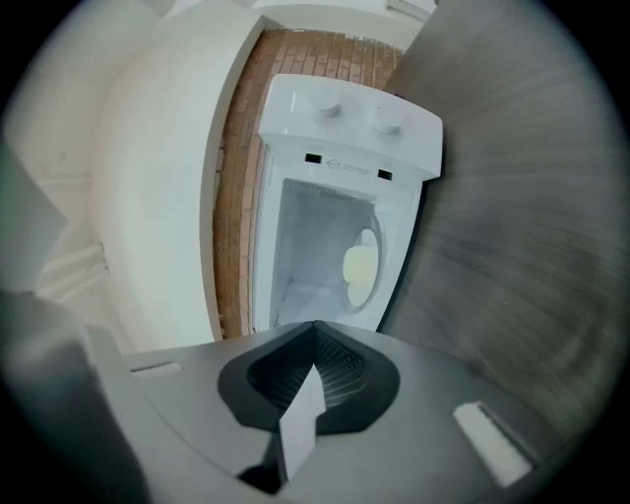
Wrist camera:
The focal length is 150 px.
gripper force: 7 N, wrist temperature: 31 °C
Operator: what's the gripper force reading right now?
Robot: 7 N
Operator: From this vantage point, how far off is the appliance at (339, 148) in millimetres? Reply in plain English.
Robot: I'd estimate 161 millimeters.
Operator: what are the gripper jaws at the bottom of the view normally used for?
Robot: they're used for grabbing and holding things.
Operator: Which has more distance from the camera: the spot at pixel (354, 222) or the spot at pixel (354, 253)? Reply in plain English.
Robot: The spot at pixel (354, 222) is further away.
Operator: delta depth the spot at pixel (409, 299) vs the spot at pixel (427, 341) in millimetres? Reply in plain English.
Robot: Around 57 millimeters deeper.
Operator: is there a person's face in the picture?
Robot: no, there's no face anywhere in view.
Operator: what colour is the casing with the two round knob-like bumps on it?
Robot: white
